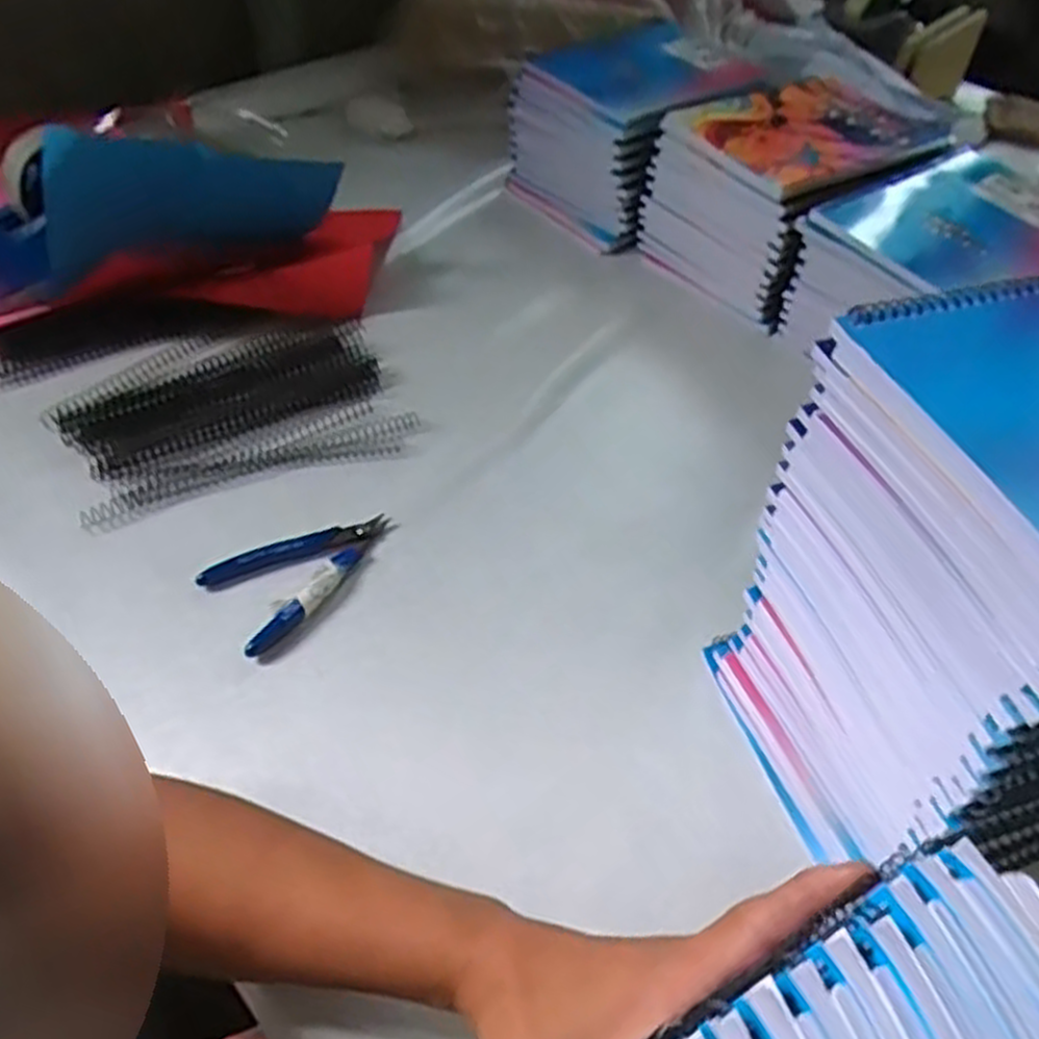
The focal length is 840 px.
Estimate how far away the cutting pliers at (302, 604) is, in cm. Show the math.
Edges: (197, 583), (389, 521)
Real span parallel to the image plane: about 12.5 cm
Apparent span = sqrt((389 - 197)^2 + (583 - 521)^2) = 202 px
Depth = focal length * real span / apparent span = 840 * 12.5 / 202 = 52.0 cm
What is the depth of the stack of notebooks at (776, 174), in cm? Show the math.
Edges: (856, 89), (674, 275)
Real span parallel to the image plane: about 23.3 cm
Apparent span = sqrt((856 - 674)^2 + (275 - 89)^2) = 260 px
Depth = focal length * real span / apparent span = 840 * 23.3 / 260 = 75.3 cm
